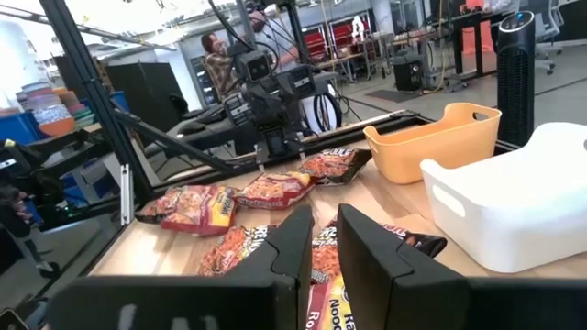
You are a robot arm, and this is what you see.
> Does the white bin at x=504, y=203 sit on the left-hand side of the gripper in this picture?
no
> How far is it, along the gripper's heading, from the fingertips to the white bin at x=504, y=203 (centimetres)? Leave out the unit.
13.6
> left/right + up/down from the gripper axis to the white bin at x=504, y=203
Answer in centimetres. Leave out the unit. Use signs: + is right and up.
17.1, -6.4
